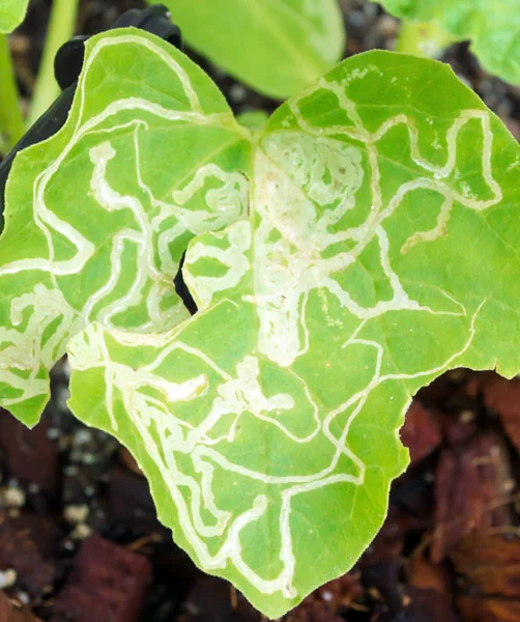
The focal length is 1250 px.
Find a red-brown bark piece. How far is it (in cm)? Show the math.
Pixel: (470, 491)
Edge pixels: (439, 561), (494, 434)
Size in the image = sqrt((494 - 439)^2 + (561 - 434)^2) = 138 px
True size ≈ 2.4 cm
Depth = focal length * true size / size in the image = 1250 * 2.4 / 138 = 21.7 cm
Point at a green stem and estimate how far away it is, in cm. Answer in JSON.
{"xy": [423, 39], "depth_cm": 22.2}
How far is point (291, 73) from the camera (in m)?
0.23
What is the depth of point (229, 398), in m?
0.17
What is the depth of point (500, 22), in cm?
17.0
